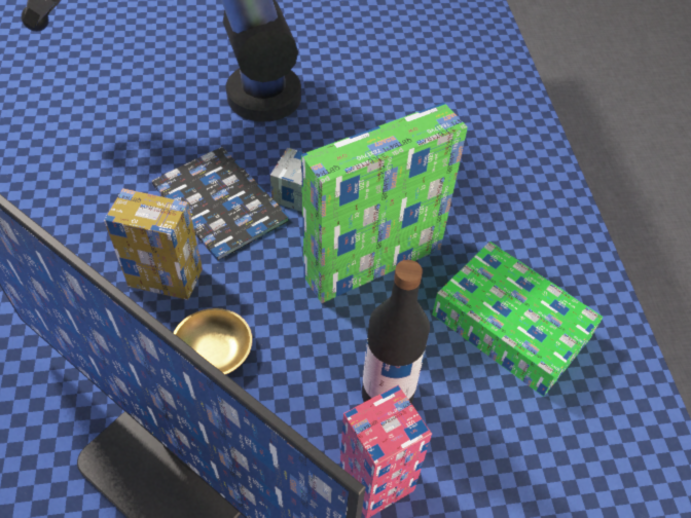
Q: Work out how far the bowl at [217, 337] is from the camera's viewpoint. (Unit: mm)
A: 1086 millimeters
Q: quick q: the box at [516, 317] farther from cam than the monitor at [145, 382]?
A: yes
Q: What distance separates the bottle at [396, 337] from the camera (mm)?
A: 862 millimeters
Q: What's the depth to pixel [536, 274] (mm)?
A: 1102 millimeters
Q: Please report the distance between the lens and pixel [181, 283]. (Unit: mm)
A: 1094 millimeters
